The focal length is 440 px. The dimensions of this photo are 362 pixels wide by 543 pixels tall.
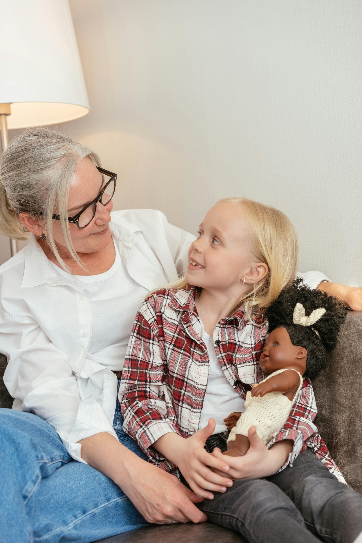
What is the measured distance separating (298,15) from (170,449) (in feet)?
3.98

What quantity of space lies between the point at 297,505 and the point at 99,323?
2.00ft

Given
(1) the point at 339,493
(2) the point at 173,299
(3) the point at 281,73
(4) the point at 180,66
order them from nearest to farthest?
1. (1) the point at 339,493
2. (2) the point at 173,299
3. (3) the point at 281,73
4. (4) the point at 180,66

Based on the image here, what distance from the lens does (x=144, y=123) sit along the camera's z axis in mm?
1696

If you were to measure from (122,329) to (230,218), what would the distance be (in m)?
0.41

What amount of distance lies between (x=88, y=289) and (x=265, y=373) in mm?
492

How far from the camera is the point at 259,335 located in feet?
3.35

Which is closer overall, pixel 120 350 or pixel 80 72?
pixel 120 350

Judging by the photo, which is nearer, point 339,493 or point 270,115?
point 339,493

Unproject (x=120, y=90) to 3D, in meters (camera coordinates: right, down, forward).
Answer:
(-0.25, -0.73, 1.76)

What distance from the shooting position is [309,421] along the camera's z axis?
3.05ft

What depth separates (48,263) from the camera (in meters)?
1.15

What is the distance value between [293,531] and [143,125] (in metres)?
1.45

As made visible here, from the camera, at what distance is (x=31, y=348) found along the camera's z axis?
107 centimetres

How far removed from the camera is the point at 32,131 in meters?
1.10

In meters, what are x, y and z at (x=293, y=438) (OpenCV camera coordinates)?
(0.22, 0.33, 0.87)

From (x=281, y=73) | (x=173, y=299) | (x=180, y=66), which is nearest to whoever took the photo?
(x=173, y=299)

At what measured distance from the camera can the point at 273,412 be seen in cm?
83

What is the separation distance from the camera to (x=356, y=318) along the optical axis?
983 mm

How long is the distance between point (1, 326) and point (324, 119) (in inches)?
41.4

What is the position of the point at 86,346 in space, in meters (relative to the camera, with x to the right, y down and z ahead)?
(-0.24, 0.19, 1.11)

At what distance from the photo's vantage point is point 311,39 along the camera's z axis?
125 cm

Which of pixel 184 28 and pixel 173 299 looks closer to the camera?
pixel 173 299
